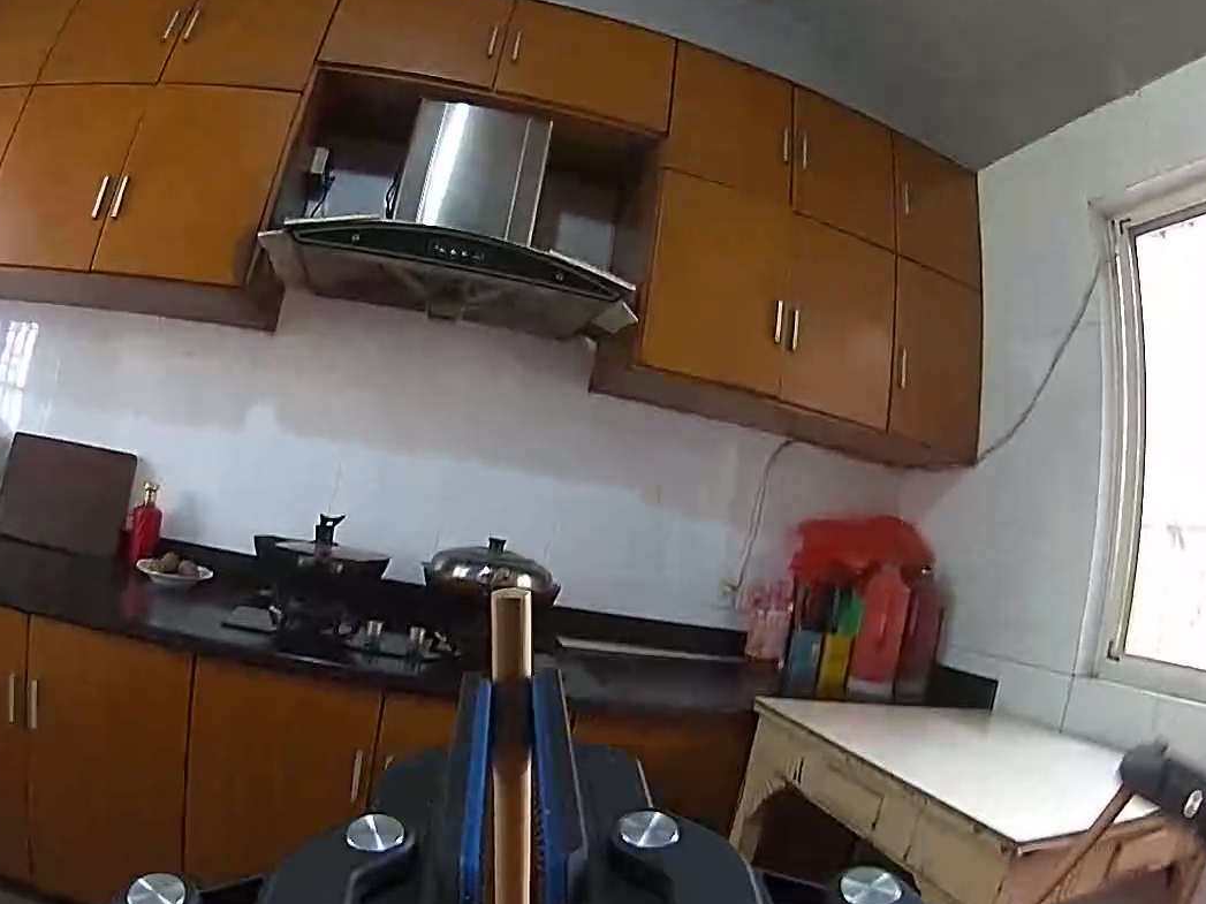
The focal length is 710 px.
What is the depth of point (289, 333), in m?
1.761
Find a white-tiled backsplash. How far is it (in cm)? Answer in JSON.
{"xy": [435, 434], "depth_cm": 182.2}
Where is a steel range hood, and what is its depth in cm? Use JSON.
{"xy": [448, 252], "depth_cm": 140.4}
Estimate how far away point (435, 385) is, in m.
1.822
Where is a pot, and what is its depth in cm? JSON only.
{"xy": [461, 569], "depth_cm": 149.7}
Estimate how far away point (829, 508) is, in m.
2.020
